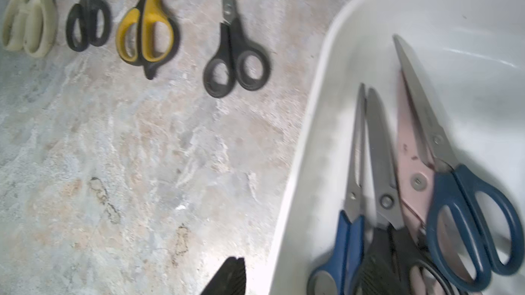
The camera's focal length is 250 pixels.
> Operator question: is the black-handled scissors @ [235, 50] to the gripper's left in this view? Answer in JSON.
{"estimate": true}
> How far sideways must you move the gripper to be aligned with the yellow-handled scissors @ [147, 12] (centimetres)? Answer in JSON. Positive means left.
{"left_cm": 15.2}
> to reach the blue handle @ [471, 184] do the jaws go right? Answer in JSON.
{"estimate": true}
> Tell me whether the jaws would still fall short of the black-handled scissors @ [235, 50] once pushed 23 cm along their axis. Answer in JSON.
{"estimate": false}
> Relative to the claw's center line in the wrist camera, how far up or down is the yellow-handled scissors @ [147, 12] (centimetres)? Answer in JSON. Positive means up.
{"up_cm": 6.8}
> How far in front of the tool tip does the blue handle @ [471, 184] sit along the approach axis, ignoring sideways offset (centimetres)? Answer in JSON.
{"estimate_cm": 7.6}
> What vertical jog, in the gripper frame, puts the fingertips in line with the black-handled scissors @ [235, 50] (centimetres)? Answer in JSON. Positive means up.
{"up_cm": 4.1}
